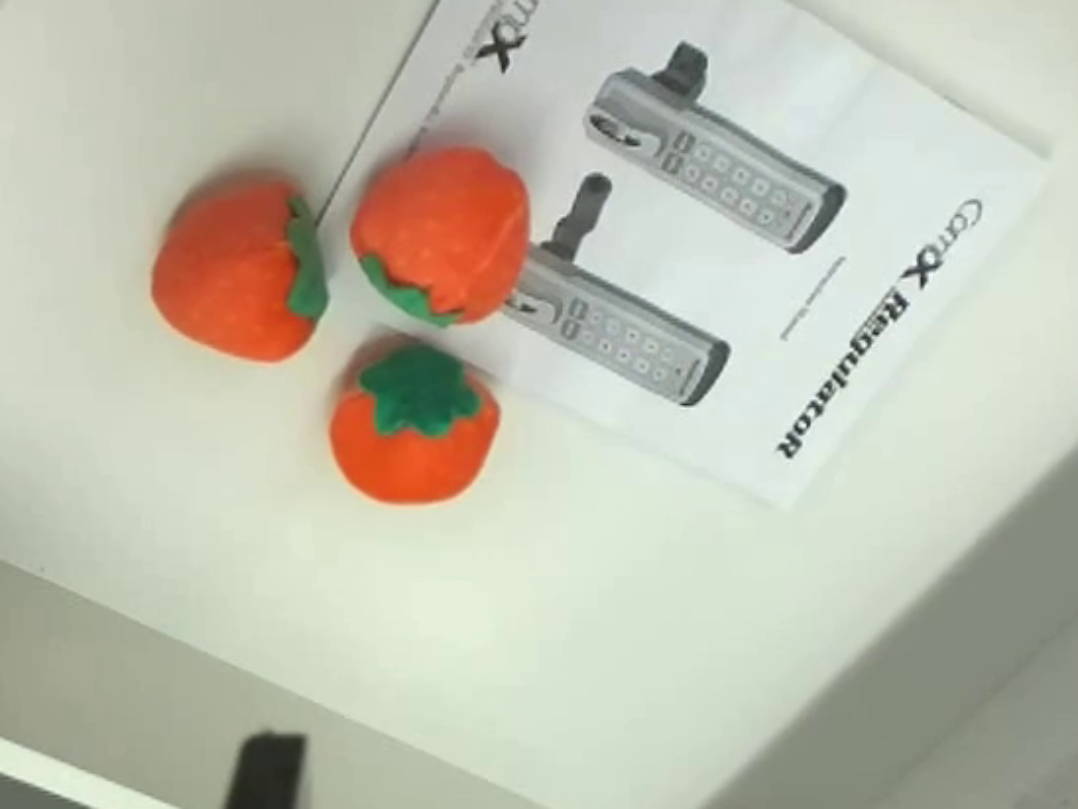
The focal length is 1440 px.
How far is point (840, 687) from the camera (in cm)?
59.9
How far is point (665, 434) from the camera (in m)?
0.519
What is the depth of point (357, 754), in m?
0.565
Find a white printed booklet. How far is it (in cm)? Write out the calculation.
Position in the image: (842, 260)
Edge pixels: (555, 404), (789, 3)
Size in pixels = sqrt((789 - 555)**2 + (404 - 3)**2) = 464 px
Physical size ~ 14.6 cm
Distance = focal length * physical size / size in pixels = 1440 * 14.6 / 464 = 45.3 cm
